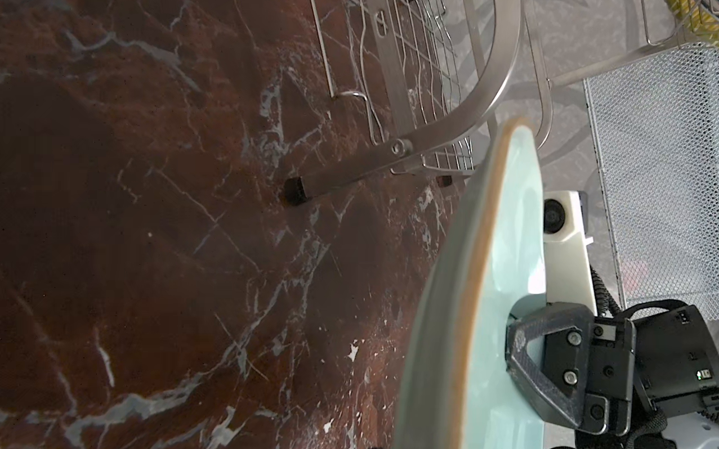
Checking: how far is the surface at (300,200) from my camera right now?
0.253 m or so.

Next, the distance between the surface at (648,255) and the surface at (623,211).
My estimate is 0.077 m.

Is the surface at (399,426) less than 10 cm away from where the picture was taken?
Yes

